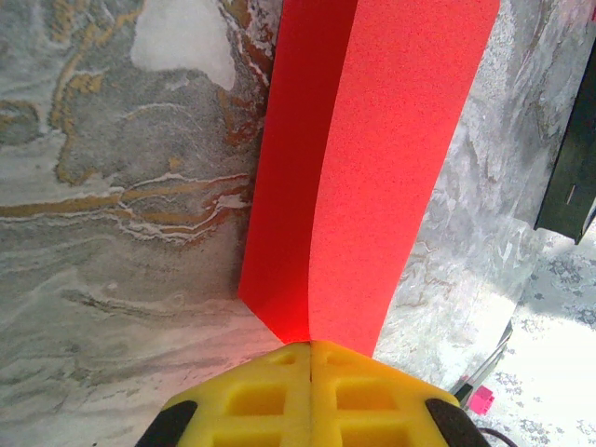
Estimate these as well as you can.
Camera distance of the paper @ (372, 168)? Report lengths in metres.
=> 0.092
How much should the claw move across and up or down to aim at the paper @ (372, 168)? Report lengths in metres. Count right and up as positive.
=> (0.016, 0.045)
